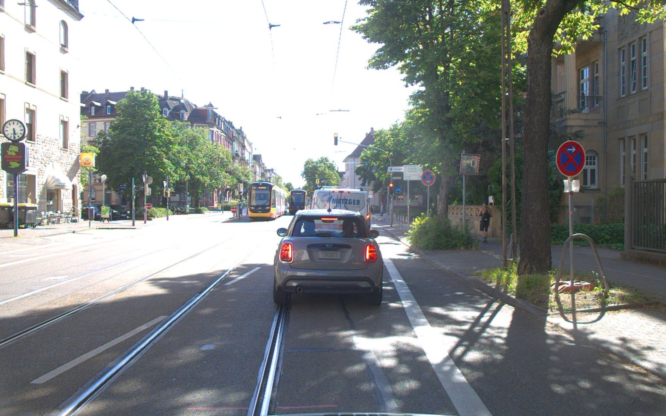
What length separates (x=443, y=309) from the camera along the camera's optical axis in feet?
28.4

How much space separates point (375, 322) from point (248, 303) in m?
2.32

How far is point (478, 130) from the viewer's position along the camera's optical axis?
25.0m

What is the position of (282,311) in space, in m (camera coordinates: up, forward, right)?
(-1.48, 8.14, -0.82)

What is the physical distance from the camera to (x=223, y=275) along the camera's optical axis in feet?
40.0

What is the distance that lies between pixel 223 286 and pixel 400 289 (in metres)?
3.31

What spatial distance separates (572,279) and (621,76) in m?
19.9

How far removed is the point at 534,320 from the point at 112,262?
11.2 meters

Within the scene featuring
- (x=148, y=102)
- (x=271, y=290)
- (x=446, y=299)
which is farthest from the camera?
(x=148, y=102)

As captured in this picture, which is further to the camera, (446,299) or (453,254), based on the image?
(453,254)

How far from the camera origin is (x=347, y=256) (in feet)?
27.3

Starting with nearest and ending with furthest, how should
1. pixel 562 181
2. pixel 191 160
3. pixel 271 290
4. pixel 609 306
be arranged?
pixel 609 306
pixel 271 290
pixel 562 181
pixel 191 160

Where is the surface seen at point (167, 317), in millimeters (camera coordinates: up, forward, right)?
(-1472, 7698, -2351)

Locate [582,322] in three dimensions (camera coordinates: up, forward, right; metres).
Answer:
(-1.59, 7.88, 3.43)

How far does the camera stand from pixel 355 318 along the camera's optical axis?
789cm

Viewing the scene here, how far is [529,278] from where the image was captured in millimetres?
10217

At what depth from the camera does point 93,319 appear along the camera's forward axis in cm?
748

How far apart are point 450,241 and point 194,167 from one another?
57.3 meters

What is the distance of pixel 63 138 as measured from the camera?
4089cm

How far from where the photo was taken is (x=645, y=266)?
42.8 feet

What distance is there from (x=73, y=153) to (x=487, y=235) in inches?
1292

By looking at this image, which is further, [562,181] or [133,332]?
[562,181]
